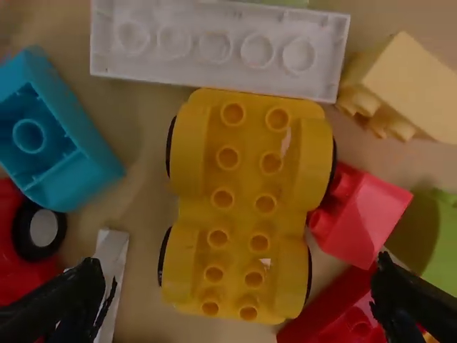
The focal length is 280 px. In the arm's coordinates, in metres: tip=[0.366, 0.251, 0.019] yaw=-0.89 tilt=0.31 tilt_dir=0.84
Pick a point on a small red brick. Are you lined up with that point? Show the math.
Small red brick: at (368, 221)
Spot straight below the gripper: (238, 249)
Gap right in the picture ≈ 0.050 m
Gap up in the picture ≈ 0.015 m
Picture right, in the arm's axes = (cos(yaw), sin(yaw)) = (cos(-0.89), sin(-0.89)) = (0.629, -0.777)
Picture up, in the arm's axes = (-sin(yaw), cos(yaw)) = (0.777, 0.629)
Move = gap right × picture right + gap up × picture up = 0.050 × (0.629, -0.777) + 0.015 × (0.777, 0.629) = (0.043, -0.029) m
New position = tip + move = (0.366, 0.251) + (0.043, -0.029) = (0.409, 0.222) m
Length of the move = √(0.043² + (-0.029)²) = 0.052 m
Lined up (within 0.02 m)? 0.052 ≥ 0.02, so no
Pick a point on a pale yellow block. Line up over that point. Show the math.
Pale yellow block: at (410, 86)
Spot straight below the gripper: (238, 249)
Gap right in the picture ≈ 0.058 m
Gap up in the picture ≈ 0.064 m
Picture right, in the arm's axes = (cos(yaw), sin(yaw)) = (cos(-0.89), sin(-0.89)) = (0.629, -0.777)
Picture up, in the arm's axes = (-sin(yaw), cos(yaw)) = (0.777, 0.629)
Move = gap right × picture right + gap up × picture up = 0.058 × (0.629, -0.777) + 0.064 × (0.777, 0.629) = (0.086, -0.005) m
New position = tip + move = (0.366, 0.251) + (0.086, -0.005) = (0.452, 0.246) m
Length of the move = √(0.086² + (-0.005)²) = 0.086 m
Lined up before moving (within 0.02 m)? 0.086 ≥ 0.02, so no
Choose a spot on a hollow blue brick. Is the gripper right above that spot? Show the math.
Hollow blue brick: at (71, 153)
Spot straight below the gripper: (238, 249)
Gap right in the picture ≈ -0.064 m
Gap up in the picture ≈ 0.040 m
Picture right, in the arm's axes = (cos(yaw), sin(yaw)) = (cos(-0.89), sin(-0.89)) = (0.629, -0.777)
Picture up, in the arm's axes = (-sin(yaw), cos(yaw)) = (0.777, 0.629)
Move = gap right × picture right + gap up × picture up = -0.064 × (0.629, -0.777) + 0.040 × (0.777, 0.629) = (-0.009, 0.075) m
New position = tip + move = (0.366, 0.251) + (-0.009, 0.075) = (0.357, 0.326) m
Length of the move = √((-0.009)² + 0.075²) = 0.076 m
Lined up (within 0.02 m)? 0.076 ≥ 0.02, so no
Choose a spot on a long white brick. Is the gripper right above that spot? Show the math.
Long white brick: at (214, 21)
Spot straight below the gripper: (238, 249)
Gap right in the picture ≈ -0.009 m
Gap up in the picture ≈ 0.089 m
Picture right, in the arm's axes = (cos(yaw), sin(yaw)) = (cos(-0.89), sin(-0.89)) = (0.629, -0.777)
Picture up, in the arm's axes = (-sin(yaw), cos(yaw)) = (0.777, 0.629)
Move = gap right × picture right + gap up × picture up = -0.009 × (0.629, -0.777) + 0.089 × (0.777, 0.629) = (0.063, 0.063) m
New position = tip + move = (0.366, 0.251) + (0.063, 0.063) = (0.429, 0.314) m
Length of the move = √(0.063² + 0.063²) = 0.089 m
Lined up (within 0.02 m)? 0.089 ≥ 0.02, so no
